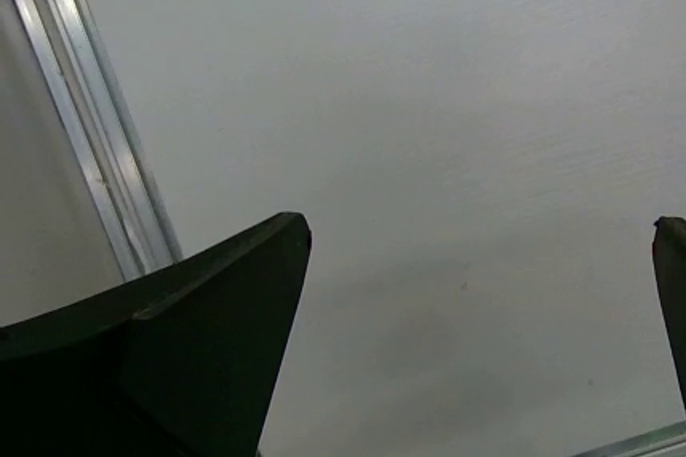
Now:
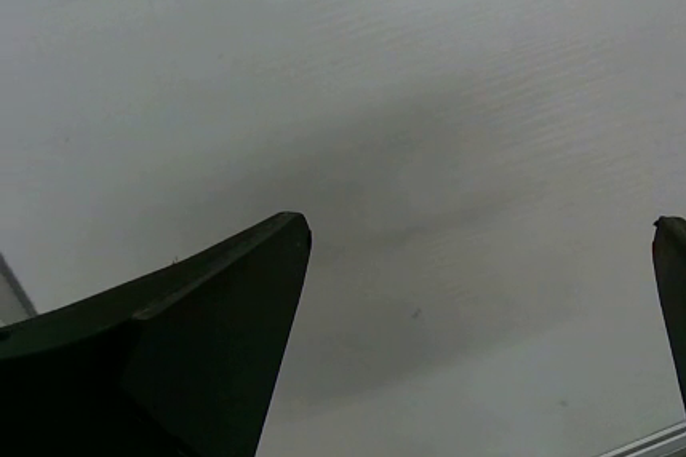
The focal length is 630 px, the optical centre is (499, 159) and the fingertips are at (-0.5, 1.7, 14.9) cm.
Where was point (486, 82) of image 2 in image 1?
[541, 122]
